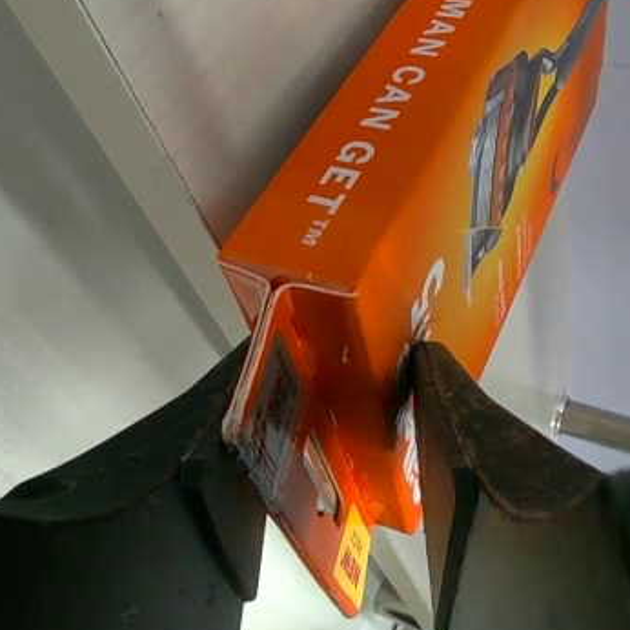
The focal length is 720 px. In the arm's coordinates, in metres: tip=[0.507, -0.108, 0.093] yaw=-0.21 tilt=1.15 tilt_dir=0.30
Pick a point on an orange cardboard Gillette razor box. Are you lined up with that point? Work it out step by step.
Orange cardboard Gillette razor box: at (394, 232)
Where the gripper would land if it went straight down: (85, 282)
Offset right in the image ≈ -0.015 m, ignoring height (the point only appears right of the landing spot because of the viewpoint)
Offset up in the image ≈ 0.035 m
Image right, in the arm's axes = (cos(yaw), sin(yaw)) = (cos(-0.21), sin(-0.21)) = (0.978, -0.208)
Image up, in the arm's axes = (-sin(yaw), cos(yaw)) = (0.208, 0.978)
Move = offset right × image right + offset up × image up = -0.015 × (0.978, -0.208) + 0.035 × (0.208, 0.978) = (-0.007, 0.037) m
Target = tip + move = (0.507, -0.108) + (-0.007, 0.037) = (0.500, -0.071) m
Length of the move = √((-0.007)² + 0.037²) = 0.038 m
Lined up (within 0.02 m)? 0.038 ≥ 0.02, so no
